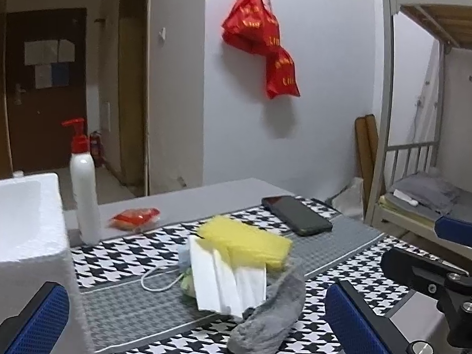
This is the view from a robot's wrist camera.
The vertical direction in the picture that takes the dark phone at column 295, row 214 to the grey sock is down.
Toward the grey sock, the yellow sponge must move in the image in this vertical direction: down.
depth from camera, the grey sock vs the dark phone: closer
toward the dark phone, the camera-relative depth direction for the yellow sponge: farther
